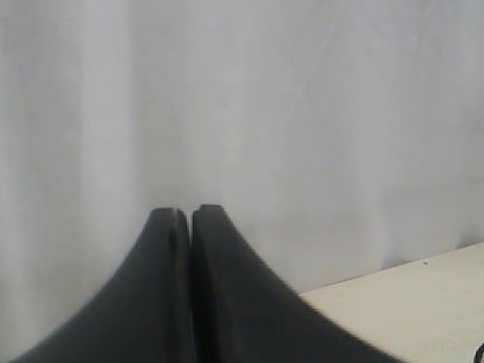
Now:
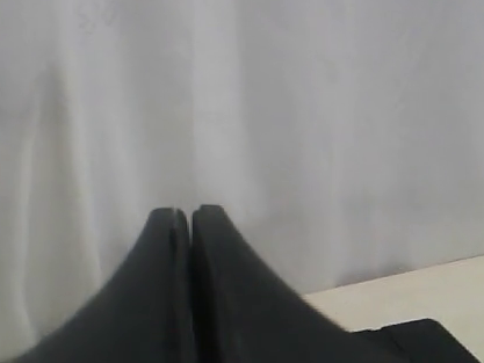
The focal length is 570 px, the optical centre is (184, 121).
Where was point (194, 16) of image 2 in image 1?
[84, 39]
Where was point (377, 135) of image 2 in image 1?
[265, 163]
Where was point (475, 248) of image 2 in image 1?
[351, 271]
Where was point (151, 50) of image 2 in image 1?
[37, 72]
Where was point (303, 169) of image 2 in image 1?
[193, 197]
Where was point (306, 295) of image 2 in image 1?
hidden
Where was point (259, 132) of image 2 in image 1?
[150, 160]
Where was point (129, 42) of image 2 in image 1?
[12, 63]
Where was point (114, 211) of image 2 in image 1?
out of view
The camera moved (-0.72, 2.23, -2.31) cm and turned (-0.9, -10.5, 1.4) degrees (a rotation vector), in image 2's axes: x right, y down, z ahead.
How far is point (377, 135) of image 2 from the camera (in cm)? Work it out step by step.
Same point in image 1: (265, 163)
Lens distortion: small
Corrected for the turn = (265, 163) rotated by (0.9, 10.5, -1.4) degrees = (376, 152)
Parallax in y = 152 - 135 = 17 px
Pixels from centre = 152 - 121 = 31 px
Depth = (focal length · move down - pixels from centre · move ahead) / parallax = (570 · 2.23 - 31 · (-2.31)) / 17 = (1271.1 - (-71.61)) / 17 = 1342.71 / 17 = 79.0 cm
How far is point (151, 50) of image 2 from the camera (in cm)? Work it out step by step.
Same point in image 1: (37, 72)
Lens distortion: small
Corrected for the turn = (37, 72) rotated by (0.9, 10.5, -1.4) degrees = (143, 67)
Parallax in y = 67 - 50 = 17 px
Pixels from centre = 67 - 121 = -54 px
Depth = (focal length · move down - pixels from centre · move ahead) / parallax = (570 · 2.23 - (-54) · (-2.31)) / 17 = (1271.1 - 124.74) / 17 = 1146.36 / 17 = 67.4 cm
